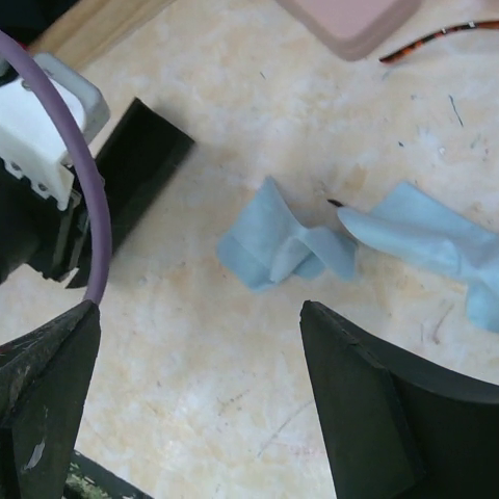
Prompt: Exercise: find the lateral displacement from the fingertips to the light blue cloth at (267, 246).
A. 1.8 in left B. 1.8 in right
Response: B

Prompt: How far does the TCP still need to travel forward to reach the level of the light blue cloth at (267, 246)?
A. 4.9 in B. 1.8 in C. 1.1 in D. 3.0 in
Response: A

